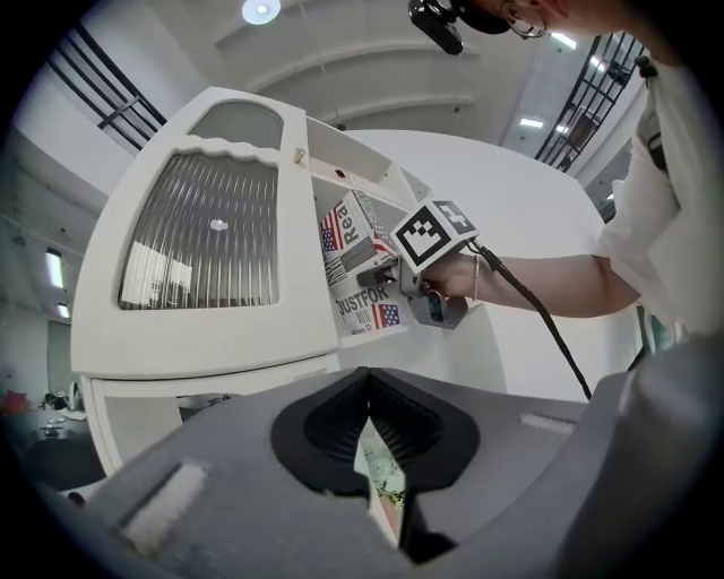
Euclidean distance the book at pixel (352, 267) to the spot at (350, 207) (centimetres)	11.5
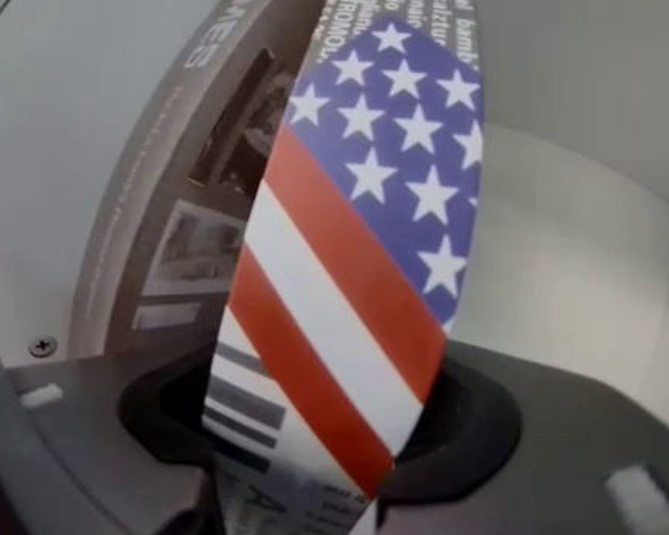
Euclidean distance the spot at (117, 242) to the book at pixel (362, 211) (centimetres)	8.5
